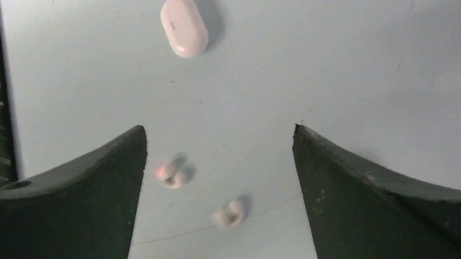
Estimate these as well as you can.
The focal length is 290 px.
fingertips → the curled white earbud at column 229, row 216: 157 millimetres
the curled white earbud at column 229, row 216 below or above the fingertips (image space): below
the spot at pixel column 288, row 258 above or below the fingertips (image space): below
